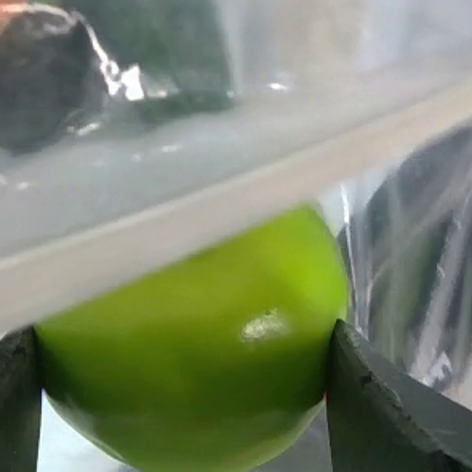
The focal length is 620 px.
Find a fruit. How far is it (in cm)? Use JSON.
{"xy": [186, 372], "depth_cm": 11.8}
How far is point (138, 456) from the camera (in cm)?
12.8
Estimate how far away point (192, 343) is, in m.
0.117
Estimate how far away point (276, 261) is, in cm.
12.4
